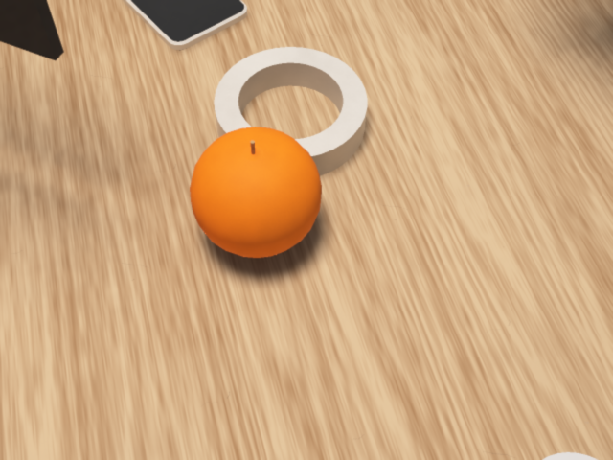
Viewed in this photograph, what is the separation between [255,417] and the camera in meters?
0.441

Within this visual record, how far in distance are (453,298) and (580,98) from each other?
0.212 meters

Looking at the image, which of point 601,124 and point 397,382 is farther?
point 601,124

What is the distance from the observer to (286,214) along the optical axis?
452 millimetres

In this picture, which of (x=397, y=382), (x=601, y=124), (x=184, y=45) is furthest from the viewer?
(x=184, y=45)

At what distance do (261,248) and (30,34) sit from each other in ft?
0.579

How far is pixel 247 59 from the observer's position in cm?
57.4

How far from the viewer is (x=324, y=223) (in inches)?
20.44

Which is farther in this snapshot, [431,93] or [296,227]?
[431,93]

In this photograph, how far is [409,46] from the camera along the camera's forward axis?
2.032 feet

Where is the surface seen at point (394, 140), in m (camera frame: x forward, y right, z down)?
(0.562, 0.065, -0.066)

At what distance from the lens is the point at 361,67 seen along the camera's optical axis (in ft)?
1.985

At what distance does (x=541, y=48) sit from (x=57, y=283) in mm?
415

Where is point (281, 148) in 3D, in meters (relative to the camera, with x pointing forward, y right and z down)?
(0.459, -0.015, -0.049)

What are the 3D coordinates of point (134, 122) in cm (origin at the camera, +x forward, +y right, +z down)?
(57.0, -12.8, -8.0)

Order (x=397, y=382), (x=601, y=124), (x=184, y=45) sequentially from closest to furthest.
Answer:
(x=397, y=382) < (x=601, y=124) < (x=184, y=45)

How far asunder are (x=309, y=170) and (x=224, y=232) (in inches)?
2.53

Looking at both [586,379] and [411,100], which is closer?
[586,379]

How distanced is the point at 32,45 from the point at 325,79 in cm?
22.7

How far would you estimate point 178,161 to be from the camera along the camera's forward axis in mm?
549

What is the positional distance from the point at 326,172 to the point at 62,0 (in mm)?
289

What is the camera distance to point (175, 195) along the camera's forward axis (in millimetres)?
532

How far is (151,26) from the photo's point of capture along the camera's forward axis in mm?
622
